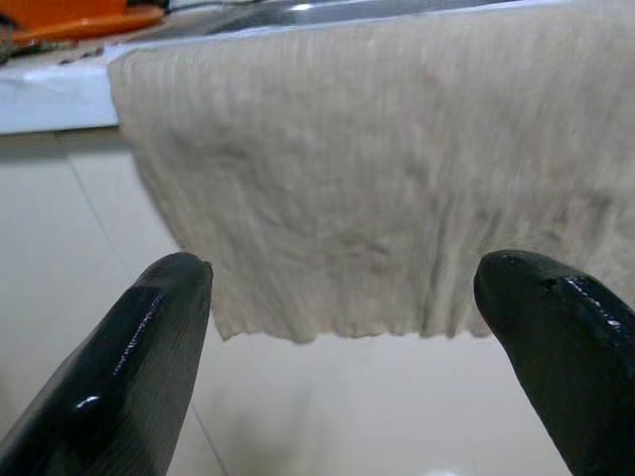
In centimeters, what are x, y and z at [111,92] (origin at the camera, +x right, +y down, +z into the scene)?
(-13.0, -8.9, 25.9)

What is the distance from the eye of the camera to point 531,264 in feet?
0.278

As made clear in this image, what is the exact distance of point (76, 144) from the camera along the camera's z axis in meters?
0.305

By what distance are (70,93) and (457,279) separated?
312 millimetres

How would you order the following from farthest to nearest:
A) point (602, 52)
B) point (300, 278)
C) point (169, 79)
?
point (300, 278)
point (169, 79)
point (602, 52)

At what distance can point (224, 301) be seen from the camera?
374 millimetres

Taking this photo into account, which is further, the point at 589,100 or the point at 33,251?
the point at 33,251

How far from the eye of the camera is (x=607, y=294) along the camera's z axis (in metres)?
0.069

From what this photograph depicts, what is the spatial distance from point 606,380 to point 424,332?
1.094 ft

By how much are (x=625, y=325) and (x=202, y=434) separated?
60.0 cm

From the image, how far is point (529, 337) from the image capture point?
3.19 inches

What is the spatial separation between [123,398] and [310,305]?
30.9cm

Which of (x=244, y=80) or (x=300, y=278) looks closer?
(x=244, y=80)

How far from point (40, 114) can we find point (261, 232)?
0.567ft

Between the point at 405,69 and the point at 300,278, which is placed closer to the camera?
the point at 405,69

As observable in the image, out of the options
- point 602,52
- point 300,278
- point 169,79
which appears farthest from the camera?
point 300,278

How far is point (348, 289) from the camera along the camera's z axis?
34.5 centimetres

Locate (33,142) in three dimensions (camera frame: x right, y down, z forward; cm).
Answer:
(-21.6, -6.8, 30.9)

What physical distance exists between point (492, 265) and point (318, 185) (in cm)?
18.4

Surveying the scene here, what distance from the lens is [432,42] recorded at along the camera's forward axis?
0.733 ft

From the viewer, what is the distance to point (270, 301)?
0.366 m

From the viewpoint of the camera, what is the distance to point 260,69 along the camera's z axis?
0.787 ft

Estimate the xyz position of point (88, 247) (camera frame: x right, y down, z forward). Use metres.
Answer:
(-0.208, 0.015, 0.370)
